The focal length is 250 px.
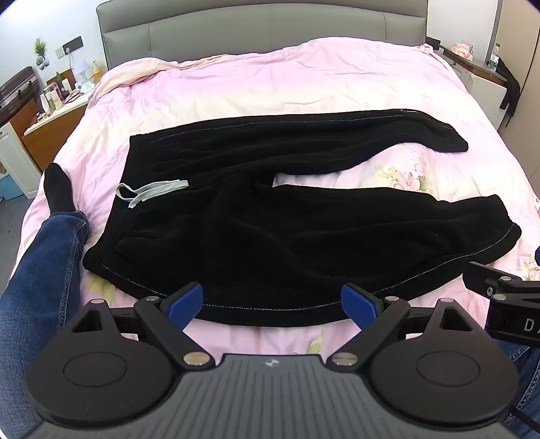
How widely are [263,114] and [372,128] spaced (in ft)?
0.987

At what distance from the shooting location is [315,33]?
1.002m

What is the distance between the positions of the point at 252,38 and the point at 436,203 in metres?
1.146

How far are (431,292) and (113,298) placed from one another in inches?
21.87

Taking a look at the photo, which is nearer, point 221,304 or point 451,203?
point 221,304

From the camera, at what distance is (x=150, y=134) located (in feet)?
1.830

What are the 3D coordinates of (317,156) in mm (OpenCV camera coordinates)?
(103, -149, 534)

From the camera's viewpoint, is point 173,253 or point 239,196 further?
point 239,196

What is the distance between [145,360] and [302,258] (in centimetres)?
34.4

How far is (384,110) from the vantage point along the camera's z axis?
618 millimetres

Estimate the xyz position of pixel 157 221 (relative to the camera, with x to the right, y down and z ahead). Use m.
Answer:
(-0.210, -0.004, 0.435)

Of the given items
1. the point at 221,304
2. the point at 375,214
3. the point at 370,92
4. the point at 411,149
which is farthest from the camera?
the point at 370,92

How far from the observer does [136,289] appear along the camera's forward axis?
0.332m

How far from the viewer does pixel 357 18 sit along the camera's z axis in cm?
94.4

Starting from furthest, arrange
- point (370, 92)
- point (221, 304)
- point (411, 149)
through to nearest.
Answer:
1. point (370, 92)
2. point (411, 149)
3. point (221, 304)

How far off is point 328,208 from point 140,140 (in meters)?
0.481

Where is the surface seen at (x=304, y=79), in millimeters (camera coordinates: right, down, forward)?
(122, -515, 789)

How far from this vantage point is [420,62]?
80.2cm

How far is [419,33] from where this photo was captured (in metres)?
0.967

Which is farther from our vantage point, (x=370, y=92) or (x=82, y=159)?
(x=370, y=92)

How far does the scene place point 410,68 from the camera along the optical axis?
2.585ft

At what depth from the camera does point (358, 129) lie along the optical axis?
593 mm

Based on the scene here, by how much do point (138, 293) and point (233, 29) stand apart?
1.266 metres
